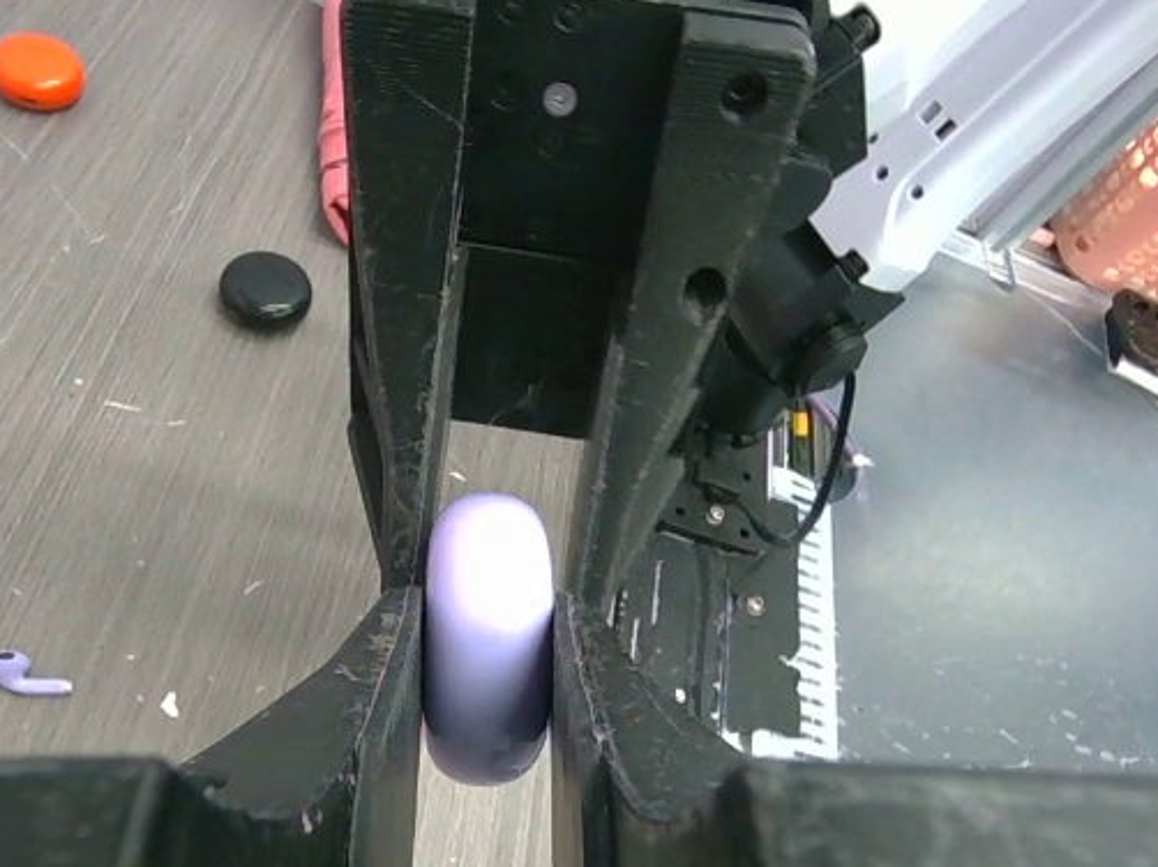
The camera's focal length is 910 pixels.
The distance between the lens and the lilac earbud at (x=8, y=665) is 14.0 inches.
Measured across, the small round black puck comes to 1.8 inches.
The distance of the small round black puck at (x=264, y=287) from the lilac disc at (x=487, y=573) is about 15.2 inches.
